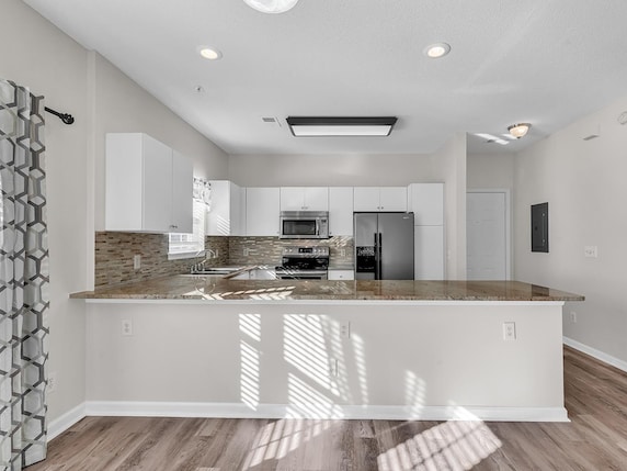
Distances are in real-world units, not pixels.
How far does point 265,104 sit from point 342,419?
9.13 ft

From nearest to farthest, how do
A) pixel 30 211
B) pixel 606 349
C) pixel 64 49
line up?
pixel 30 211 → pixel 64 49 → pixel 606 349

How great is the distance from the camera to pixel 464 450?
2109 mm

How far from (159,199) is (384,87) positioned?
6.73 feet

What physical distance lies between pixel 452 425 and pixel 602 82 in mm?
3010

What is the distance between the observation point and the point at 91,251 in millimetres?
2575

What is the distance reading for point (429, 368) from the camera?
2.49 meters

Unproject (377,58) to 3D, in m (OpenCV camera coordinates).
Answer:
(0.46, -1.27, 2.60)

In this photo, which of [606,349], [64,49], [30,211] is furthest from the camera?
[606,349]

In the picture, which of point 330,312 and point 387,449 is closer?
point 387,449

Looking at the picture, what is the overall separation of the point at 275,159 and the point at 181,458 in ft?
14.0

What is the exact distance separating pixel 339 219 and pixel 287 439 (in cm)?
332

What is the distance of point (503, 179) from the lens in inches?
210

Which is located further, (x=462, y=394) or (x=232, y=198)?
(x=232, y=198)

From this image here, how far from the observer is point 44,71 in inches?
87.9

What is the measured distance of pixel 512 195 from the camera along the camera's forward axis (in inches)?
209

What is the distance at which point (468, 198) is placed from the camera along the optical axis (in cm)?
541

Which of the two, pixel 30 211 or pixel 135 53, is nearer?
pixel 30 211

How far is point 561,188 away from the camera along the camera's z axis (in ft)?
13.9

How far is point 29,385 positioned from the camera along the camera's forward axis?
78.5 inches

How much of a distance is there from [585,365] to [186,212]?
4.15m

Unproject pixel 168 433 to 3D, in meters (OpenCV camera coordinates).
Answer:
(-0.93, 1.26, 2.34)

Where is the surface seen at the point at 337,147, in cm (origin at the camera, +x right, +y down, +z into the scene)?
(33, -123, 507)
